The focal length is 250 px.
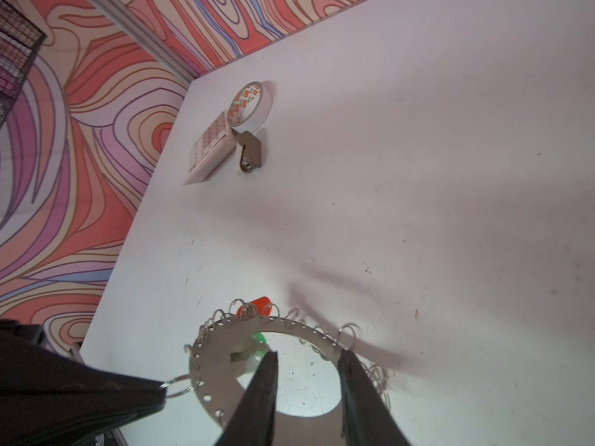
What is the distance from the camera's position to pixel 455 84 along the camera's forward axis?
25.7cm

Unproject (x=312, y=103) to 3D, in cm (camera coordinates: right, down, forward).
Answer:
(2.4, -17.2, 38.3)

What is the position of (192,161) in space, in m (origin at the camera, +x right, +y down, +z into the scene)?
(-0.206, -0.113, 0.499)

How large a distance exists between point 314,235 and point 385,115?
0.161 meters

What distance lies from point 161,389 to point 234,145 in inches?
15.44

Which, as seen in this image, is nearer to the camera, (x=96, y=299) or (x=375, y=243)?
(x=375, y=243)

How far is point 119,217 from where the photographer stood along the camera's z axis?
66.6 cm

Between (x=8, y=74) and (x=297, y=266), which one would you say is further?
(x=8, y=74)

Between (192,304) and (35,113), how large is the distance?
529 millimetres

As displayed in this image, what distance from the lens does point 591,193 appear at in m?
0.171

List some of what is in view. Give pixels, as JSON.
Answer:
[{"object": "red-orange tag", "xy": [260, 303]}, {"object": "green tag", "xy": [260, 339]}]

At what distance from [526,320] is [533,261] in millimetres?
41

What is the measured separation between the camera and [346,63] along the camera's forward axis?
1.209 feet

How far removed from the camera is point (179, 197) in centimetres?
54.0

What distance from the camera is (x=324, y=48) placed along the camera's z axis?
0.412 metres

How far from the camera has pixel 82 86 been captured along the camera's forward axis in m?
0.588

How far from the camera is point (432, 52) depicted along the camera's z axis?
0.286 meters

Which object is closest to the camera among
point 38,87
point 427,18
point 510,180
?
point 510,180
